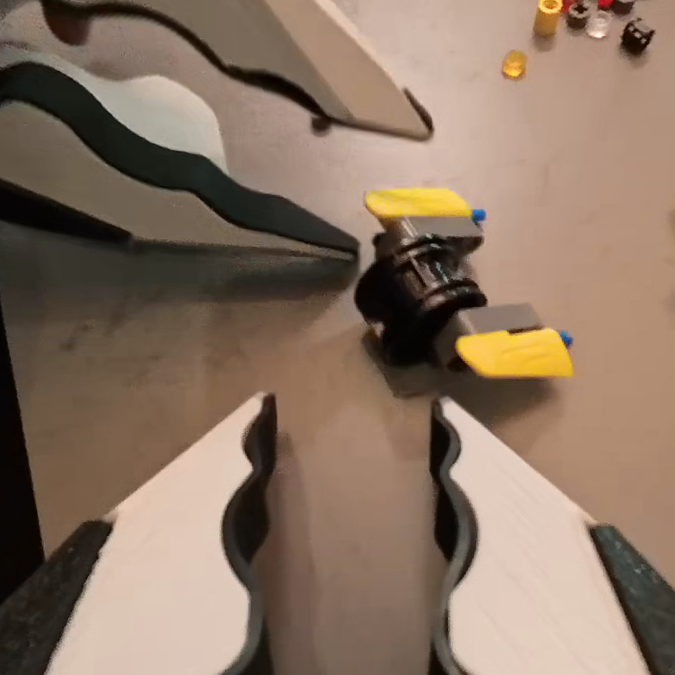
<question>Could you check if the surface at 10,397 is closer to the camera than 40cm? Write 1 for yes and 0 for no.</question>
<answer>1</answer>
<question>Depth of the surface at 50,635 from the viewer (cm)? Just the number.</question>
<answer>6.9</answer>
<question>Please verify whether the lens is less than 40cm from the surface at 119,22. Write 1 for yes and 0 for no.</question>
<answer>1</answer>
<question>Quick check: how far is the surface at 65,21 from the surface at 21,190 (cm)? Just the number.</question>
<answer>6.4</answer>
